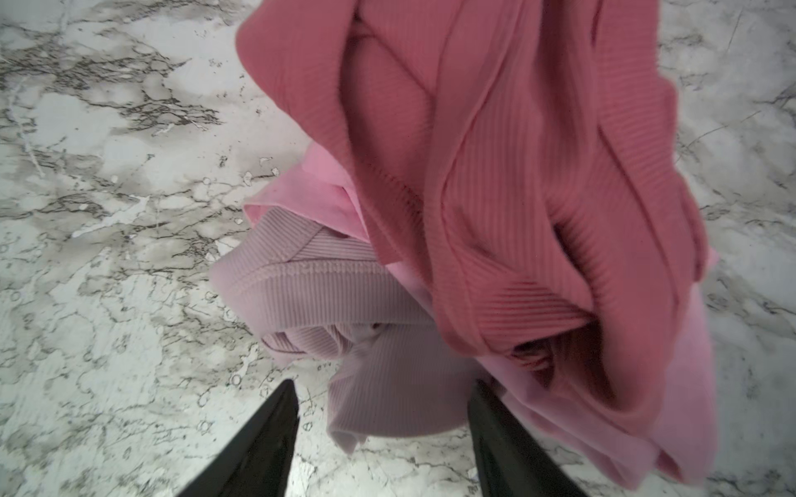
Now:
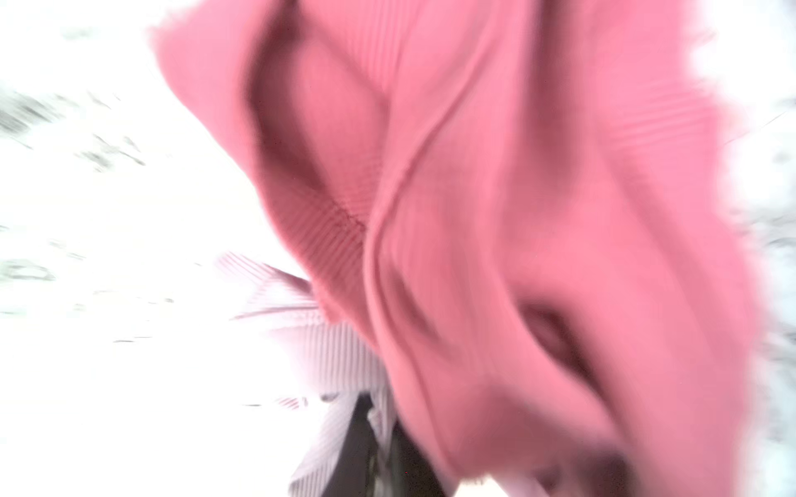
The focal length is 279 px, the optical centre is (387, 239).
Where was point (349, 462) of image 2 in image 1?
on the gripper
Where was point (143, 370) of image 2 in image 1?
[174, 299]
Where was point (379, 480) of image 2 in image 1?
moved
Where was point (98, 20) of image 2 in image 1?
out of view
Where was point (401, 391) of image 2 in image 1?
moved
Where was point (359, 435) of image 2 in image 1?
on the gripper
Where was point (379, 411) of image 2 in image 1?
moved
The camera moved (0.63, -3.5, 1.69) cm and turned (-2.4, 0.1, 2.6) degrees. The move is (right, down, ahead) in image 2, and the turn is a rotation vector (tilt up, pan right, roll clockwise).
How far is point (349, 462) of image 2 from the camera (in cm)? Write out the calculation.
Match in image 1: it moves with the camera, so can't triangulate
Depth ~ 6.2 cm
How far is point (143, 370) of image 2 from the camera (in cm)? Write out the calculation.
Match in image 1: (174, 299)
Lens distortion: small
With the camera's turn undone = (174, 299) rotated by (2.4, -0.1, -2.6) degrees = (178, 296)
Parallax in y = 296 - 370 = -74 px
Pixels from centre = 296 - 239 = 57 px
Depth = (focal length * move down - pixels from centre * move ahead) / parallax = (279 * (-3.5) - 57 * 1.69) / (-74) = (-976.5 - 96.33) / (-74) = -1072.83 / (-74) = 14.5 cm
